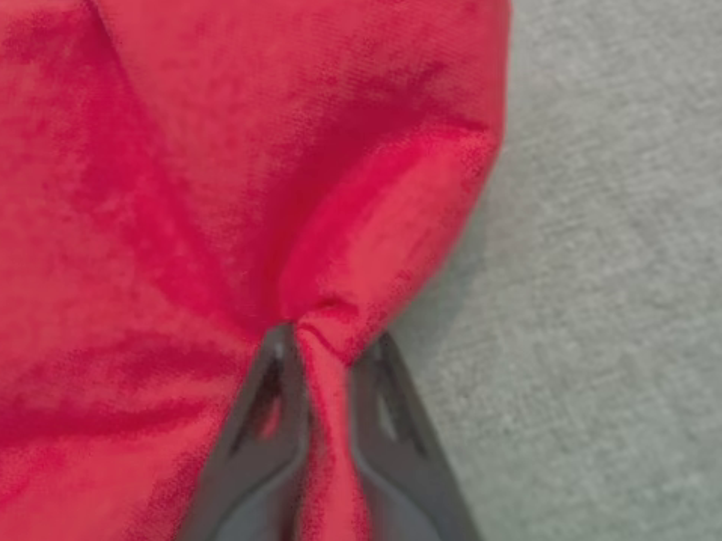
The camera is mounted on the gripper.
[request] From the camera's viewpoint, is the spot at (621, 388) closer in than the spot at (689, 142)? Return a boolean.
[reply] True
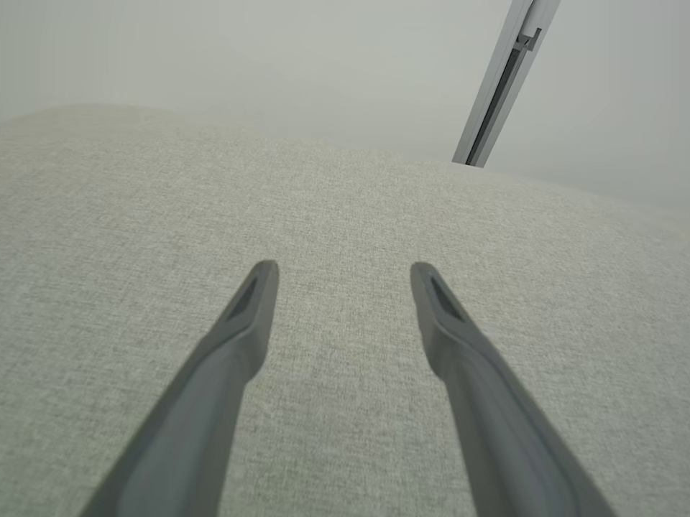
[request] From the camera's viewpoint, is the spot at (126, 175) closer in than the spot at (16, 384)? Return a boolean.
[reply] False
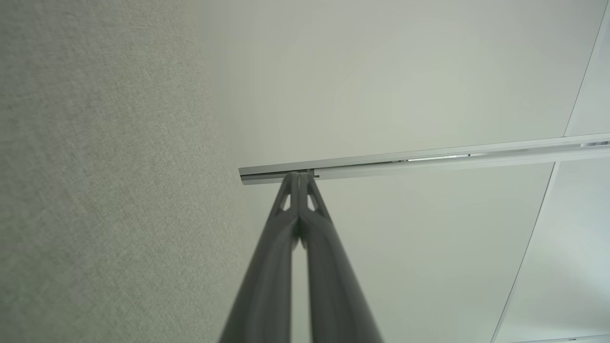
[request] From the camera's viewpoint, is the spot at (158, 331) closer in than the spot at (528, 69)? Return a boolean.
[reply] True
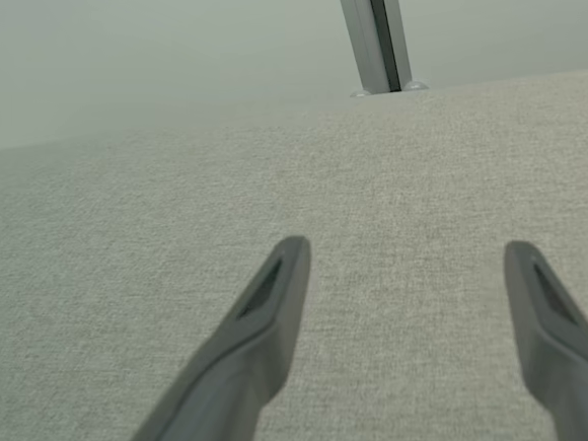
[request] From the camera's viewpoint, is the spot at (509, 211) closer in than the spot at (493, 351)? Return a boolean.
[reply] False
